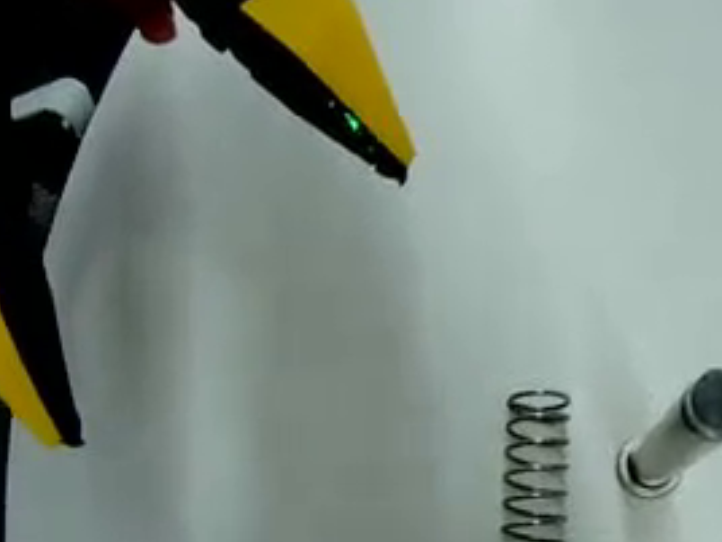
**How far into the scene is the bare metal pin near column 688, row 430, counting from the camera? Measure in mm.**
74

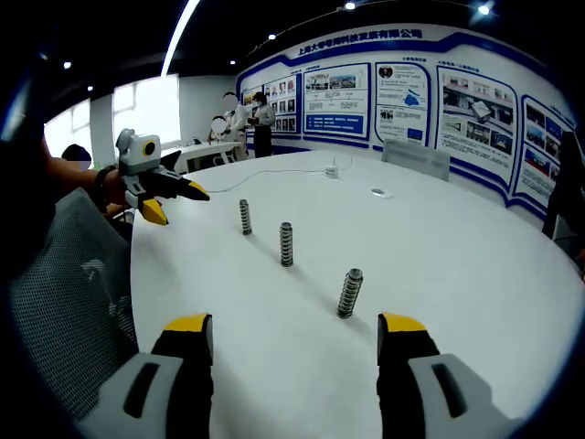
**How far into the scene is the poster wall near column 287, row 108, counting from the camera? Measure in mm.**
2933

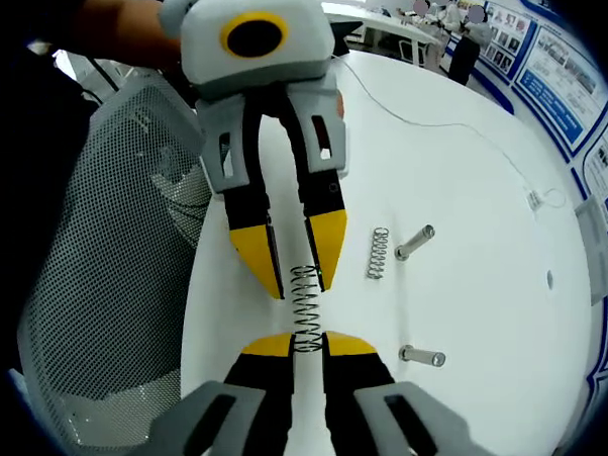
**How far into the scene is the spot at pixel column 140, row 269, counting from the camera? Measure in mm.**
165

